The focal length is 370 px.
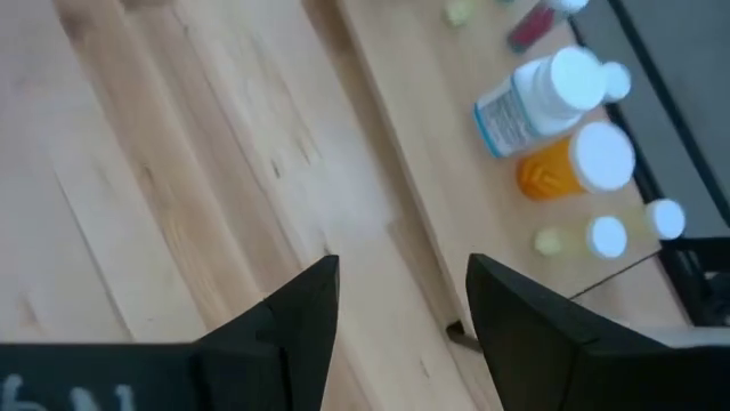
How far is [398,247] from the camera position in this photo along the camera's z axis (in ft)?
1.016

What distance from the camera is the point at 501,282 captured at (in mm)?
83

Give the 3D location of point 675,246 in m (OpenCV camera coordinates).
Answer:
(0.300, 0.036, 0.359)

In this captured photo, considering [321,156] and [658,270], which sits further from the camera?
[658,270]

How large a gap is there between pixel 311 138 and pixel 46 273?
206mm

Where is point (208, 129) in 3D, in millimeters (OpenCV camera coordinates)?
(-126, -62, 285)

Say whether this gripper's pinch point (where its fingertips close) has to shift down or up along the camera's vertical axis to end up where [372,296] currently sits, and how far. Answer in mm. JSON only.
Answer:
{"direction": "down", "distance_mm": 52}

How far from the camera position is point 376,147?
1.041 feet

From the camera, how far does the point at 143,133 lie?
0.273m

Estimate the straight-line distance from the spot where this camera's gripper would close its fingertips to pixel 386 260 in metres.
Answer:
0.197

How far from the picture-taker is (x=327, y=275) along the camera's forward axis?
3.52 inches

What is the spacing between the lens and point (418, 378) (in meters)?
0.298

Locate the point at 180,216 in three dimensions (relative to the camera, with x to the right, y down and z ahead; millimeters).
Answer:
(-140, 5, 271)

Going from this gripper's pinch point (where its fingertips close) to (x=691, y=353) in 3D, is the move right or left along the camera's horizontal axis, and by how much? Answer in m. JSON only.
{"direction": "right", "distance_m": 0.023}

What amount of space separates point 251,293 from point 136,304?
0.077 meters

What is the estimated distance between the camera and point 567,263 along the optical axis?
29.5 cm

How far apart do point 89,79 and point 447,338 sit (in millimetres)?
342

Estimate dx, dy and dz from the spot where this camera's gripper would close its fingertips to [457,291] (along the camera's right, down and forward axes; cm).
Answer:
(5.3, 4.1, 15.9)

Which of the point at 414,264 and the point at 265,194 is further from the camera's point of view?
the point at 414,264

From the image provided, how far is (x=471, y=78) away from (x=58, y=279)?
334 mm

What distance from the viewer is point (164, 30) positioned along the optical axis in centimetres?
28.7

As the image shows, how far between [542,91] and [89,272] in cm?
32.0

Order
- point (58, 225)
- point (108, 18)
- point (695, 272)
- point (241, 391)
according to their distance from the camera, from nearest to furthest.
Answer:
point (241, 391), point (58, 225), point (108, 18), point (695, 272)

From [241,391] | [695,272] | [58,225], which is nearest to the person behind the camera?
[241,391]

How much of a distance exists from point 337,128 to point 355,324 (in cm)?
16.1

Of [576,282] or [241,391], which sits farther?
[576,282]

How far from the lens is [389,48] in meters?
0.283
